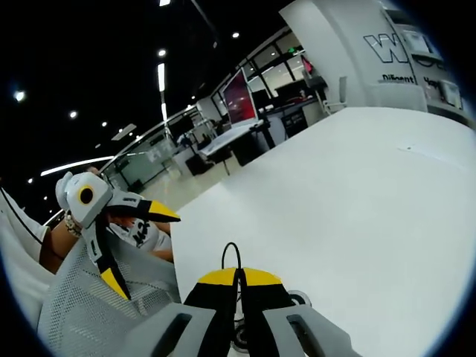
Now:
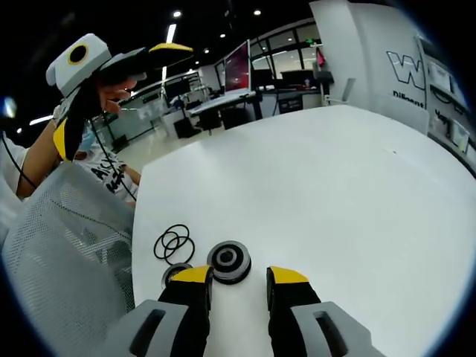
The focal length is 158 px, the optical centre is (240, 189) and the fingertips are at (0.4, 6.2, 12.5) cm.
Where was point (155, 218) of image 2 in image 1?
[194, 267]
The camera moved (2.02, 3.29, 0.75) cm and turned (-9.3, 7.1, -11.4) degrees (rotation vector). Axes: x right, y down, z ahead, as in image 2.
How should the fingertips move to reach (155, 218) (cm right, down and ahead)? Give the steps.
Match in image 1: (194, 267)
Lens distortion: too large to triangulate
Estimated depth ≈ 23.1 cm
Right of the camera ≈ -13.9 cm
Down from the camera ≈ 4.7 cm
From the fingertips = (right, down, depth) - fingertips = (-13.9, 4.7, 23.1) - (0.4, 6.2, 12.5) = (-14.3, -1.5, 10.6) cm
Would closing now pinch that exact spot? no
